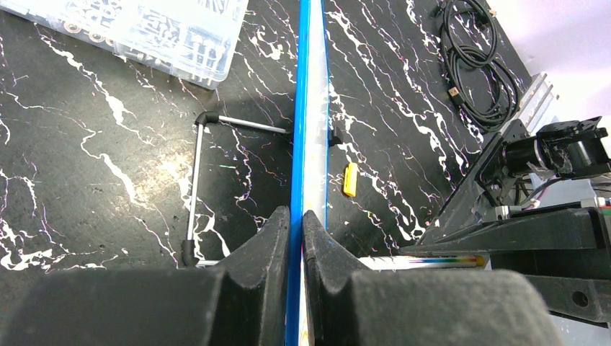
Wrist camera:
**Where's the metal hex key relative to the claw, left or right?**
Left

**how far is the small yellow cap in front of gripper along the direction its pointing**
16.4 cm

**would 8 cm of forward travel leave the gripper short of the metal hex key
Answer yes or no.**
Yes

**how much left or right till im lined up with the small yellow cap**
6.5 cm to the right

